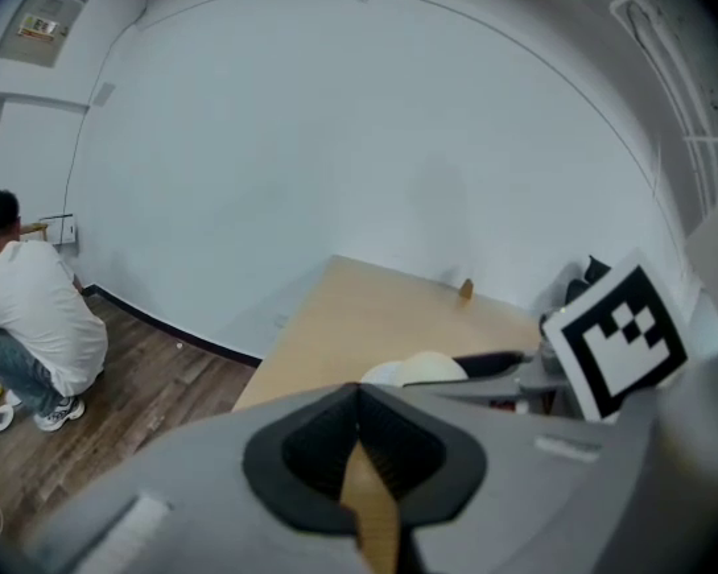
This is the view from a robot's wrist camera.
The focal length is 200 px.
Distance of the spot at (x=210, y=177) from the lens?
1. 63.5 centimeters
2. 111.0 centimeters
1
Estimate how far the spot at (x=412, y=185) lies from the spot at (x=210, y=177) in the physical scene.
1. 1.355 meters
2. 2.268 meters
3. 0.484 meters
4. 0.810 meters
4
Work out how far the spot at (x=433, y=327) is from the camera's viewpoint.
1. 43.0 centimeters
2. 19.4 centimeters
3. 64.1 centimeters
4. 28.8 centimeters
1
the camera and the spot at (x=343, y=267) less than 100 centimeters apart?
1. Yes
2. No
1
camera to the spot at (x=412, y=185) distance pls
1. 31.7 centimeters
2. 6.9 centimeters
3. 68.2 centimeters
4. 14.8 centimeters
3
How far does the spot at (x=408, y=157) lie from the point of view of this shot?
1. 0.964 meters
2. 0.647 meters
2
